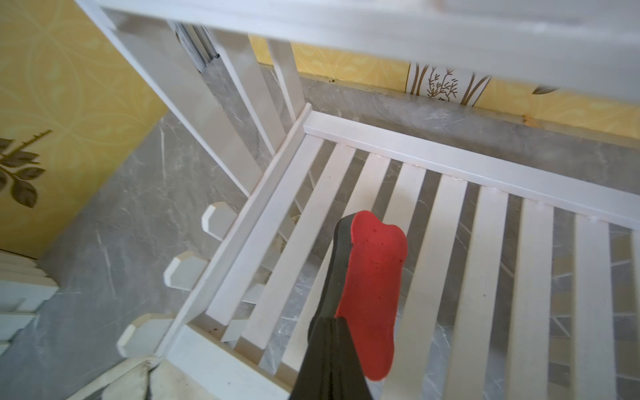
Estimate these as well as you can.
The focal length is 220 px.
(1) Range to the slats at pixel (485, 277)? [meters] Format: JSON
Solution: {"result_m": 0.150}
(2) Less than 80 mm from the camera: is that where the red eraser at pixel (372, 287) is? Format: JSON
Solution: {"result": false}
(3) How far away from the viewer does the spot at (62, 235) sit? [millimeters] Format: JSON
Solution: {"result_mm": 364}
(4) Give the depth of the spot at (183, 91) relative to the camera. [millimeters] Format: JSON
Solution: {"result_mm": 107}
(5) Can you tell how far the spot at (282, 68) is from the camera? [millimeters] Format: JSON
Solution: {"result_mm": 168}
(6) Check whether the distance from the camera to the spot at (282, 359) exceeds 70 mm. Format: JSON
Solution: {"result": true}
